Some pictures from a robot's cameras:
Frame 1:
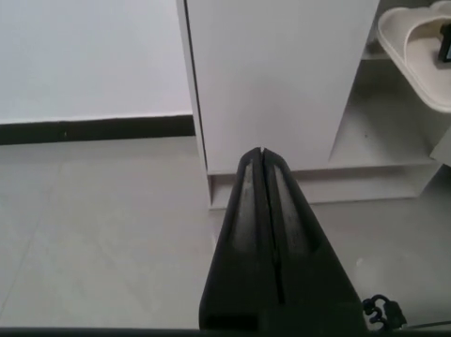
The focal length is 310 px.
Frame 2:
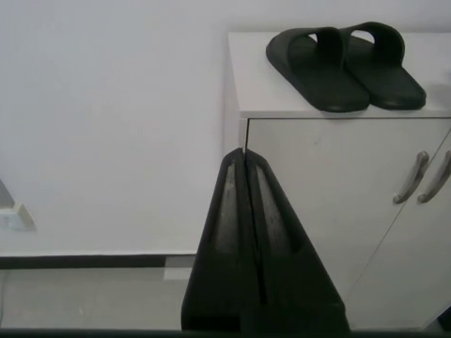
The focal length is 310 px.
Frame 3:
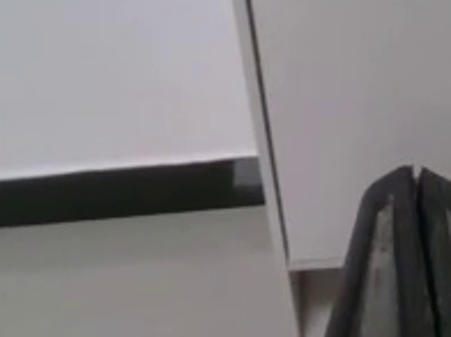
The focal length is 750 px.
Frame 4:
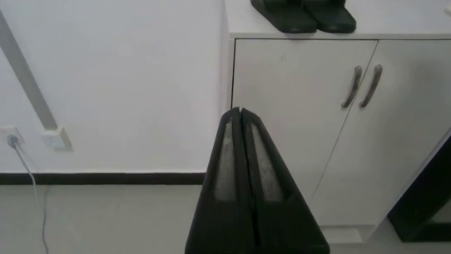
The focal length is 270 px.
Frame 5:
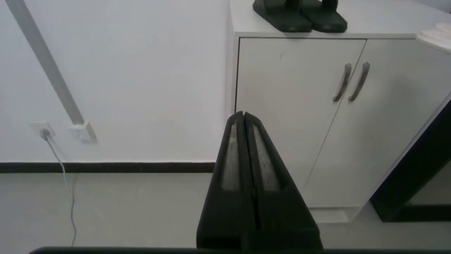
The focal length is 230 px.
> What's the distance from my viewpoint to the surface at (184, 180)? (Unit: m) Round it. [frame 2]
About 0.71 m from the camera.
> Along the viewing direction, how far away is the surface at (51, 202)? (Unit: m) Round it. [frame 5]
It's roughly 0.88 m from the lens.
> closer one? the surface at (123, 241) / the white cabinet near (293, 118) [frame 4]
The white cabinet near (293, 118) is closer to the camera.
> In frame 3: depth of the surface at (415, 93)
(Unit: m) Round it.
0.52 m or so.
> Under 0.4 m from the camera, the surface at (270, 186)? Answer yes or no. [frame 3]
No.
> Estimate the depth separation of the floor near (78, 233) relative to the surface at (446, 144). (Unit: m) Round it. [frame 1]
Roughly 0.12 m farther from the camera.
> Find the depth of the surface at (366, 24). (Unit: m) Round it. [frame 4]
About 0.45 m from the camera.
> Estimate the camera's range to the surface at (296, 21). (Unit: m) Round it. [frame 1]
Looks like 0.36 m.
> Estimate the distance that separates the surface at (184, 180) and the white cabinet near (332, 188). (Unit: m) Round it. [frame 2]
0.39 m or so.
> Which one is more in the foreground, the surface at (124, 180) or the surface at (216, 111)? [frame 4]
Looks like the surface at (216, 111).
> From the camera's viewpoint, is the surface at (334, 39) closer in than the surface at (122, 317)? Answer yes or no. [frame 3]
Yes.
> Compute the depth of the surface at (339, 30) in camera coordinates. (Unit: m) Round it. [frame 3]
Approximately 0.49 m.
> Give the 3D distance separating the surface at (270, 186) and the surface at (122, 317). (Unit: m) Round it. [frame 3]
They're about 0.29 m apart.
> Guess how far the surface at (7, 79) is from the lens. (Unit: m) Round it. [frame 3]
Close to 0.81 m.
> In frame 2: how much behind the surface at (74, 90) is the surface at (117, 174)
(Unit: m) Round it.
by 0.13 m
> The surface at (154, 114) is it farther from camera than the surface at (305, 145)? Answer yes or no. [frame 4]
Yes.
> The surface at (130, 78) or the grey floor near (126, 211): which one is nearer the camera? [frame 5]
the surface at (130, 78)
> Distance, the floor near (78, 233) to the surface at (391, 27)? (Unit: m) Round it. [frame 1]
Just about 0.66 m.
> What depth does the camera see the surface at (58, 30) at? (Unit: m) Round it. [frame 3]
It's 0.78 m away.
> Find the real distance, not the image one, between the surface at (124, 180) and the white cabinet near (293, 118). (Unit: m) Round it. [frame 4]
Looks like 0.72 m.
